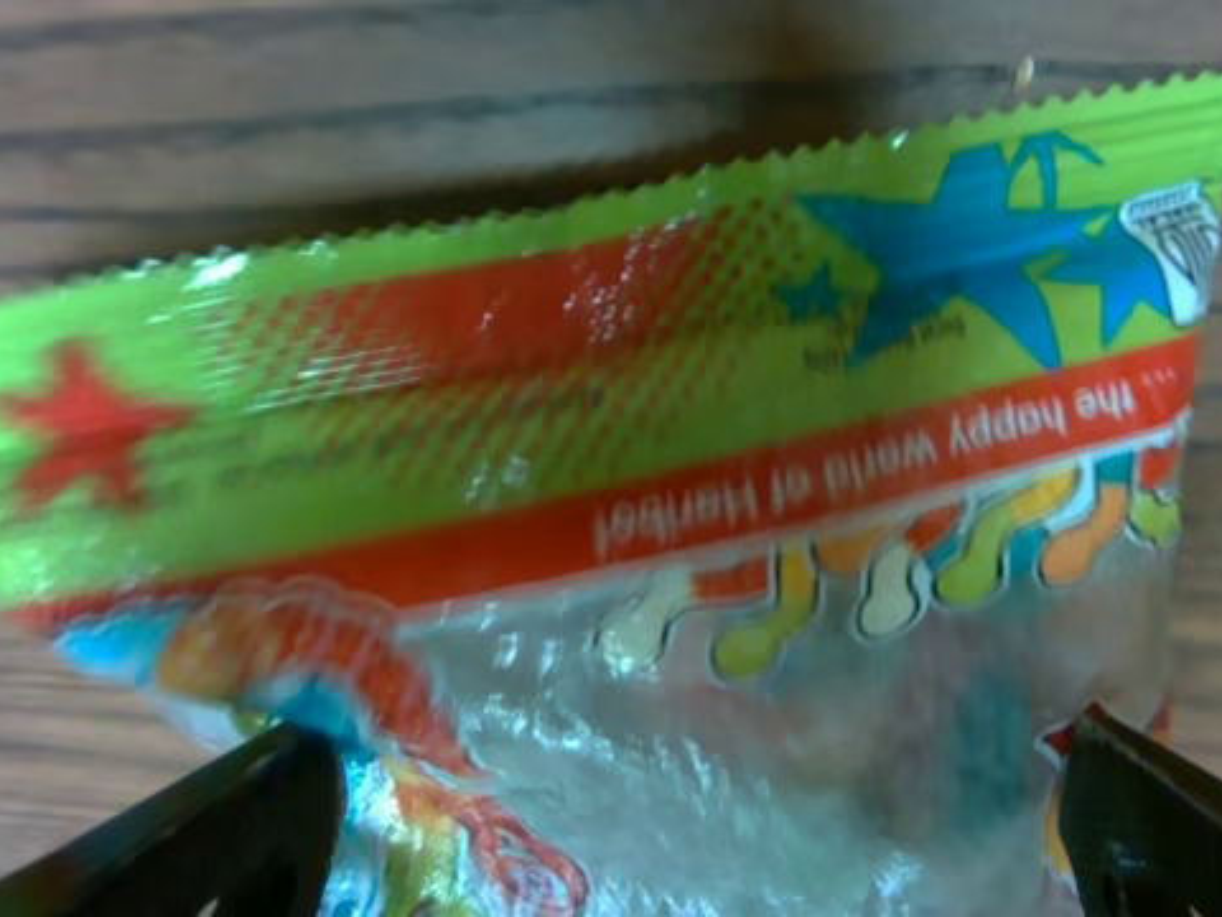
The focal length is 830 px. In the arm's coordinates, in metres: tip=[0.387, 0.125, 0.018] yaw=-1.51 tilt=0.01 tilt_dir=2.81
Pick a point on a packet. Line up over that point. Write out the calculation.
Packet: pixel (635, 497)
Spot straight below the gripper: (695, 758)
Error right in the image ~ -0.006 m
Error up in the image ~ 0.029 m
Image right, in the arm's axes = (cos(yaw), sin(yaw)) = (cos(-1.51), sin(-1.51)) = (0.061, -0.998)
Image up, in the arm's axes = (-sin(yaw), cos(yaw)) = (0.998, 0.061)
Move = error right * image right + error up * image up = -0.006 * (0.061, -0.998) + 0.029 * (0.998, 0.061) = (0.029, 0.008) m
Goal = tip + move = (0.387, 0.125) + (0.029, 0.008) = (0.416, 0.133) m
Distance to move = sqrt(0.029**2 + 0.008**2) = 0.030 m
Lined up before moving (within 0.02 m)? 0.030 >= 0.02, so no
